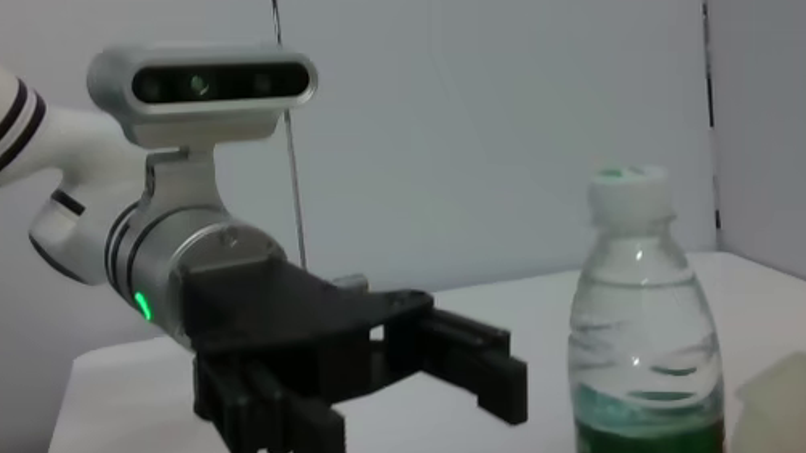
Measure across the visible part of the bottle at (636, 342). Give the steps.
True span ≈ 5.8 cm
Edge pixels: (569, 345), (717, 340)
Span in the image = sqrt((717 - 569)^2 + (345 - 340)^2) = 148 px
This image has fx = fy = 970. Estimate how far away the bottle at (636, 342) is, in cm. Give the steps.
Depth = focal length * true span / span in the image = 970 * 5.8 / 148 = 38.0 cm
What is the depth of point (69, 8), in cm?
81.3
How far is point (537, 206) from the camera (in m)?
0.93
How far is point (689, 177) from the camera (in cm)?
96.9
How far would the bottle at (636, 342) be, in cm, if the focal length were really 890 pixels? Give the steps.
Depth = focal length * true span / span in the image = 890 * 5.8 / 148 = 34.9 cm
